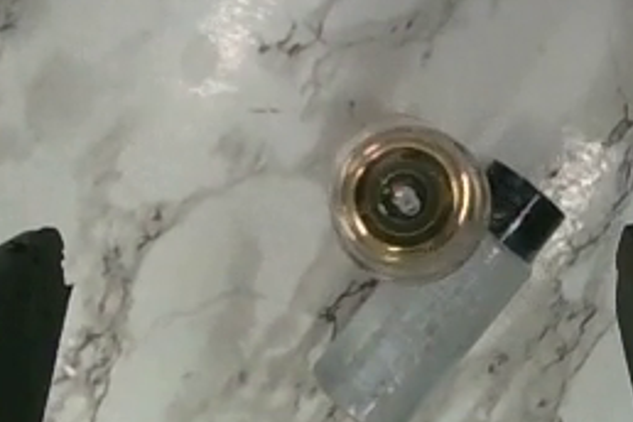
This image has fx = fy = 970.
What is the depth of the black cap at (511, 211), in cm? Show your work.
Physical span ≈ 1.9 cm
Edges: (493, 234), (532, 187)
Span in pixels = √((532 − 493)² + (234 − 187)²) = 61 px
Depth = focal length × physical span / span in pixels = 970 × 1.9 / 61 = 30.2 cm
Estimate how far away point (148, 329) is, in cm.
32.2
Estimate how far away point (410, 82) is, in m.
0.32
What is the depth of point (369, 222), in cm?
22.5
